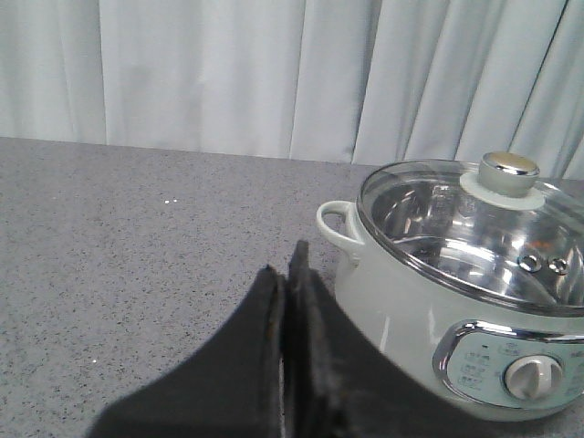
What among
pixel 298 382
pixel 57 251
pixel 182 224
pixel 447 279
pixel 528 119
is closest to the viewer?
pixel 298 382

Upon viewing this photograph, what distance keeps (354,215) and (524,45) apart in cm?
52.2

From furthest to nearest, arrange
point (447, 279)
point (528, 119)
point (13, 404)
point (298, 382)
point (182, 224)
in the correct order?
1. point (528, 119)
2. point (182, 224)
3. point (13, 404)
4. point (447, 279)
5. point (298, 382)

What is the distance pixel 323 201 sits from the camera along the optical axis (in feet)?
2.235

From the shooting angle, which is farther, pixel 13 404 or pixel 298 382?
pixel 13 404

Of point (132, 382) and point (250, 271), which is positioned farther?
point (250, 271)

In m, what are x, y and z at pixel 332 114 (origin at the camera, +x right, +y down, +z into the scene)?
(0.068, -0.145, 0.767)

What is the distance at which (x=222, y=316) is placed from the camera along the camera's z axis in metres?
0.450

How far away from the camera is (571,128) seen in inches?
32.08

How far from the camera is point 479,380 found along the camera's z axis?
32.4 cm

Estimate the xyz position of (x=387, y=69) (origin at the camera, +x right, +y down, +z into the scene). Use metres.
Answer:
(0.152, -0.208, 0.725)

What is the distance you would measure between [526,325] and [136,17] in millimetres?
636

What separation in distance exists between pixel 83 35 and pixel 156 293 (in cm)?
42.9

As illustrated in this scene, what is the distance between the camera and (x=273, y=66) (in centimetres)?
71.9

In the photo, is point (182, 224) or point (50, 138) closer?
point (182, 224)

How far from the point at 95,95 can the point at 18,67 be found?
117 millimetres

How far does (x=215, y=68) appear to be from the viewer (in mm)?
719

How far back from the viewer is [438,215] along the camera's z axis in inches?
19.48

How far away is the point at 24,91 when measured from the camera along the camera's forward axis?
71.7 centimetres

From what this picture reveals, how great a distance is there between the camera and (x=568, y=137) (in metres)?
0.825

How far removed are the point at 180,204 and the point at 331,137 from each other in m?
0.301

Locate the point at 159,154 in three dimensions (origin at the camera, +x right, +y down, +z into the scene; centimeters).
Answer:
(-22.8, -7.5, 76.4)

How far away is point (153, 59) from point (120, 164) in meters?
0.172
